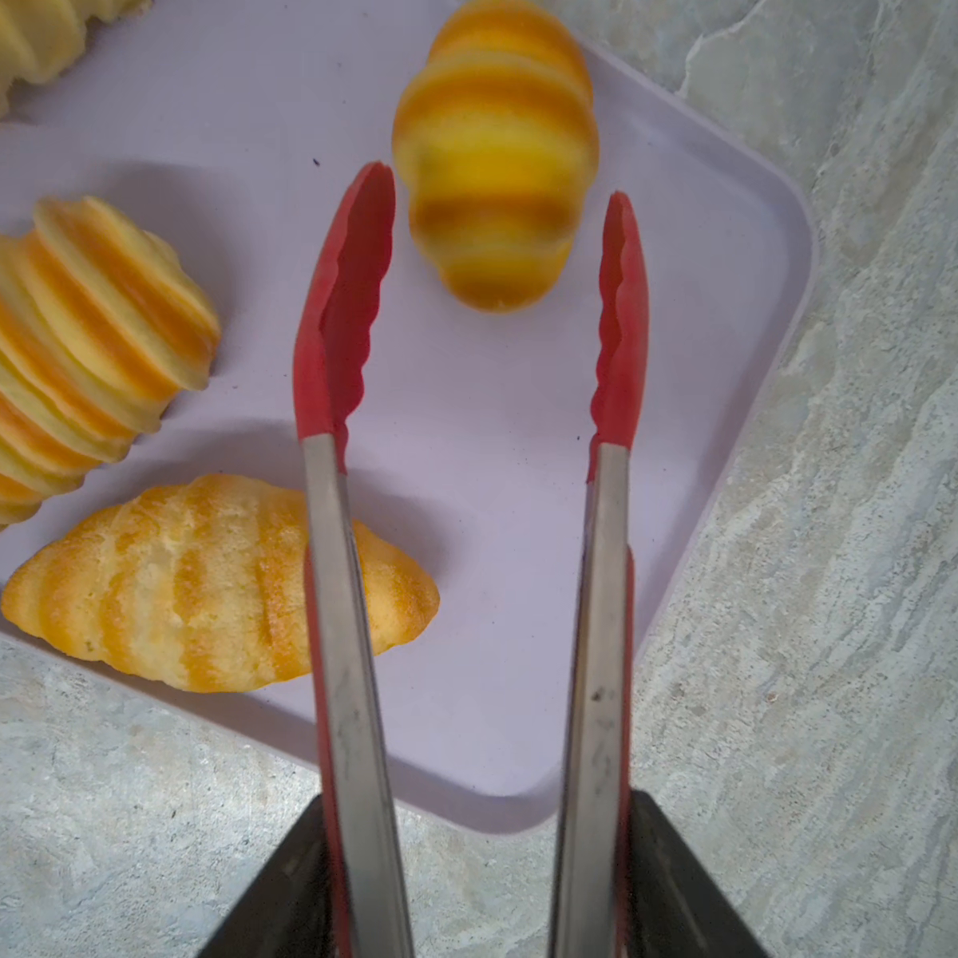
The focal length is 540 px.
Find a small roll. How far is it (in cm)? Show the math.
Position in the image: (498, 158)
Opposite edges: (393, 156), (599, 156)
Span in pixels = 599 − 393 = 206 px
Real span ≈ 6.6 cm
Depth = focal length × real span / span in pixels = 540 × 6.6 / 206 = 17.3 cm
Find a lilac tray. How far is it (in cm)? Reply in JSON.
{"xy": [486, 497], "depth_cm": 21.4}
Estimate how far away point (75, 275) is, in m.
0.16
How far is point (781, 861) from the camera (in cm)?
24.4
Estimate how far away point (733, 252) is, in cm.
21.7
